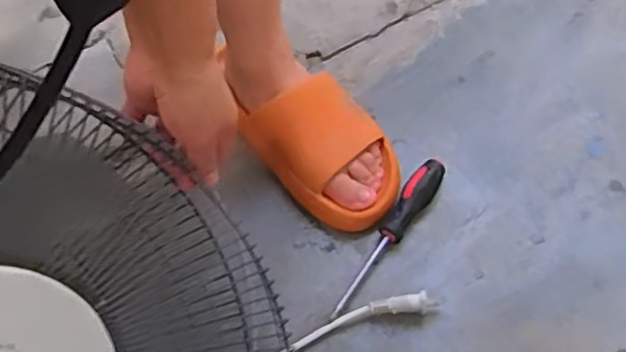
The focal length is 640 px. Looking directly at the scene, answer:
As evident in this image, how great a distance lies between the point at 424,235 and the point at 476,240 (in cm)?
5.1

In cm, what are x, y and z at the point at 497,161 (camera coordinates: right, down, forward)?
(19.4, -1.5, 65.0)

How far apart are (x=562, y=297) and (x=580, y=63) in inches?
12.48

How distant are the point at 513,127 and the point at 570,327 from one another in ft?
0.765

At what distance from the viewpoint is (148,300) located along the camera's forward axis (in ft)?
1.710

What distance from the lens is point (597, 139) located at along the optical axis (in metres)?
0.671

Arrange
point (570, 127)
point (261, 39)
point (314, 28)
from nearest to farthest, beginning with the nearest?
point (261, 39)
point (570, 127)
point (314, 28)

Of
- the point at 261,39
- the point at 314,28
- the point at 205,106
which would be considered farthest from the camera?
the point at 314,28

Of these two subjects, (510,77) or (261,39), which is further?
(510,77)

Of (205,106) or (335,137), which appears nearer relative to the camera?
(205,106)

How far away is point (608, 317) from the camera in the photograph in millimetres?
555

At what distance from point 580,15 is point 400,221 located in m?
0.415

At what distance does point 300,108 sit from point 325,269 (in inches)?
6.10

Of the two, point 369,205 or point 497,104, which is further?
point 497,104

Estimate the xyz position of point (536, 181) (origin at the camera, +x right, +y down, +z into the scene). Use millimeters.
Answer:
(231, 6, 634)

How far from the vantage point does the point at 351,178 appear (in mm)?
611

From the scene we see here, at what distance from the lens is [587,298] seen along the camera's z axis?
56.8 centimetres

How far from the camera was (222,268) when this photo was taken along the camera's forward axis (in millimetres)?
537

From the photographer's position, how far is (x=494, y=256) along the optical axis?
59.7cm

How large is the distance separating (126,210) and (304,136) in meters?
0.175

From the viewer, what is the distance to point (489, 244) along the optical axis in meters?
0.602

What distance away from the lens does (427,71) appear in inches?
28.61

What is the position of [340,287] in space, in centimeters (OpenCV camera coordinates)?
(2.7, 10.1, 58.0)
